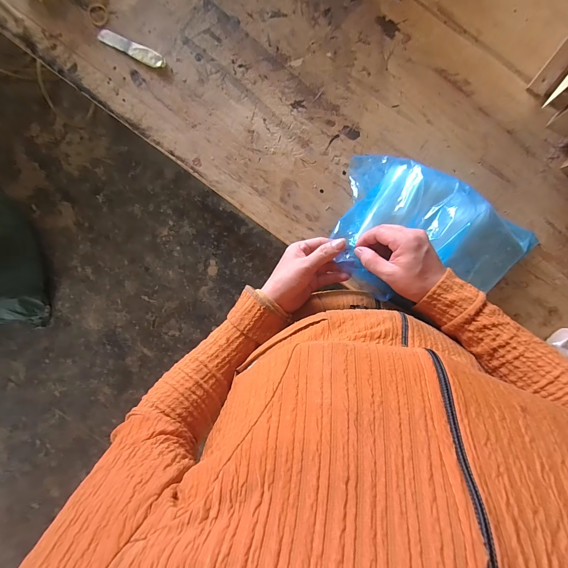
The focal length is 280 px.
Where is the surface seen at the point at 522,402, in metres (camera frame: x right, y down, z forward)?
(0.156, 0.078, 0.185)

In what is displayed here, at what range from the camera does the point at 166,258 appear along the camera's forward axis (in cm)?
128.4

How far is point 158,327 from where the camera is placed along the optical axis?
132.1cm

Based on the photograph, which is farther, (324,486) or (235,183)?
(235,183)

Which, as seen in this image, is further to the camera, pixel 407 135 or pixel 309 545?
pixel 407 135

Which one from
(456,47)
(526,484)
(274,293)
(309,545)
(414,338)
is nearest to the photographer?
(309,545)

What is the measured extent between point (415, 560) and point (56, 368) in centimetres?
163.0

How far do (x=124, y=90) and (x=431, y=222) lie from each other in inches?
19.40

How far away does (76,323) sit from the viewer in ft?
4.484

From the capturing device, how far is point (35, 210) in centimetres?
126.4

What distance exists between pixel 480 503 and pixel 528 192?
476 millimetres

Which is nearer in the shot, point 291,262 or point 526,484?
point 526,484

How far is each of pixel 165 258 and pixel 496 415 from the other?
131.3 centimetres

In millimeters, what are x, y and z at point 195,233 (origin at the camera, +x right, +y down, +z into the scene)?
(-398, -227, 1274)

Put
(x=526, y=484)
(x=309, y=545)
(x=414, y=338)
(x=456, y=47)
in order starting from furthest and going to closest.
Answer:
(x=456, y=47)
(x=414, y=338)
(x=526, y=484)
(x=309, y=545)

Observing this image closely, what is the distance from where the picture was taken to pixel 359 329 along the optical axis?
0.288 m

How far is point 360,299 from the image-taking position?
39.2cm

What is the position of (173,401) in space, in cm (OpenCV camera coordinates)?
(-12.2, 13.0, 31.1)

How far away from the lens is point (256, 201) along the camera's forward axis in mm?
445

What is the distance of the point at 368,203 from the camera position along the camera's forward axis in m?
0.384

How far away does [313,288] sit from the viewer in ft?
1.312

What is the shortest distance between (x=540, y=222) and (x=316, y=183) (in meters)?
0.350

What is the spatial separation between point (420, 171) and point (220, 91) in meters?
0.316
